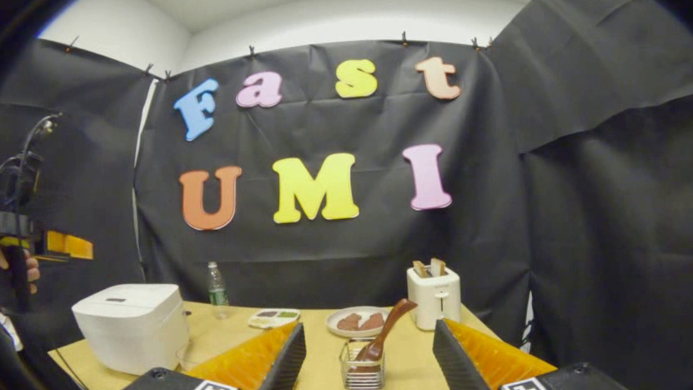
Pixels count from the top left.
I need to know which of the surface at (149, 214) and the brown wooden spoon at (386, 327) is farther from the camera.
surface at (149, 214)
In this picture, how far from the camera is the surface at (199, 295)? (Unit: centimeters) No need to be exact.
108
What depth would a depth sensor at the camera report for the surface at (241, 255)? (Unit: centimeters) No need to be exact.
110
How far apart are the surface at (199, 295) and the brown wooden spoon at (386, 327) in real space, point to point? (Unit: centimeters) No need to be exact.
106
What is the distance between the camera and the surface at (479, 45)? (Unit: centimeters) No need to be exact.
127
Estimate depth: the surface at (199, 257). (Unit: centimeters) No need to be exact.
111
